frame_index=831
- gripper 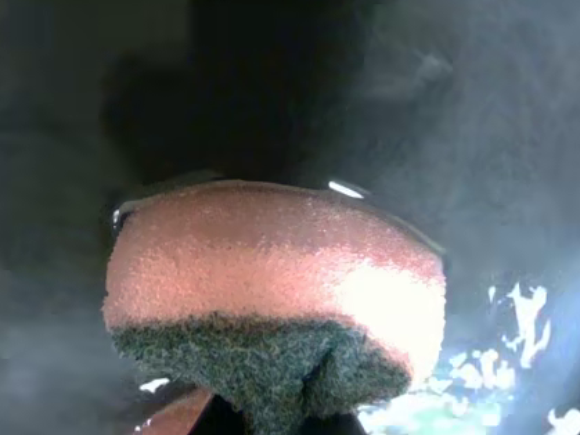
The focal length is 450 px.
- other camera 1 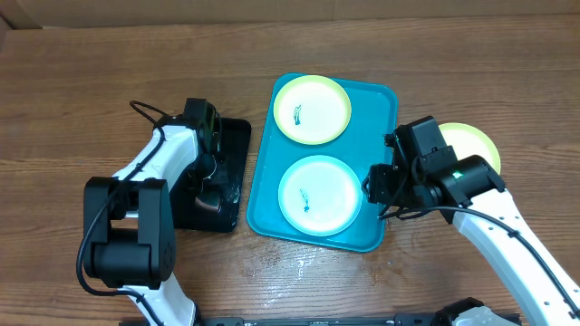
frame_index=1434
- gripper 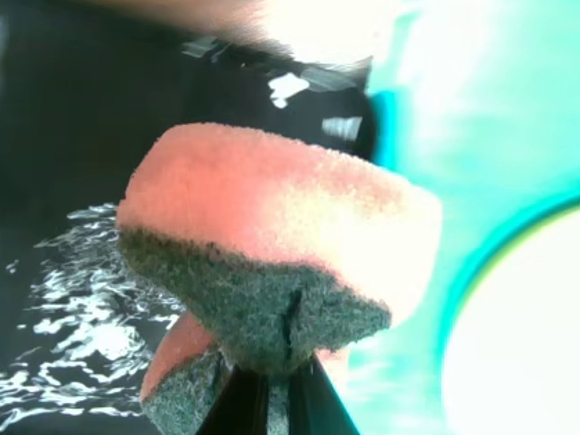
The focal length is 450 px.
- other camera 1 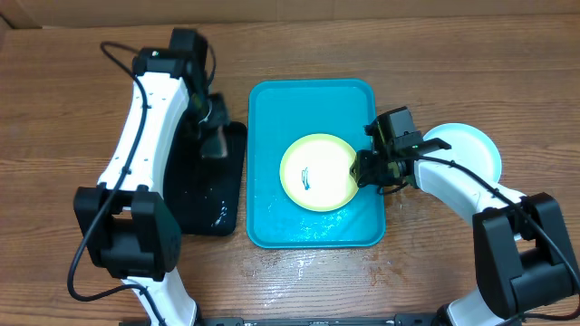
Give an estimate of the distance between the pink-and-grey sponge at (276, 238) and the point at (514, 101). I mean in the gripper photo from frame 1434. 18.8 centimetres
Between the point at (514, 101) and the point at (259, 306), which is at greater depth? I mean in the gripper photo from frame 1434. the point at (514, 101)
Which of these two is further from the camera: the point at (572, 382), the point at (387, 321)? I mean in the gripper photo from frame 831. the point at (572, 382)
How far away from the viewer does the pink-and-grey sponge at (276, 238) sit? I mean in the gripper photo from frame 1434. 7.2 centimetres
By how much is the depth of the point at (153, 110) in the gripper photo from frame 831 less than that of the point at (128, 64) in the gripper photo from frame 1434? 12.2 centimetres
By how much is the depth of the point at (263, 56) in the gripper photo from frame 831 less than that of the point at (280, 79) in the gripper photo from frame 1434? 13.3 centimetres
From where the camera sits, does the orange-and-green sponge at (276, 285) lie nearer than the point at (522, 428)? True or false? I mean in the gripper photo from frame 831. true
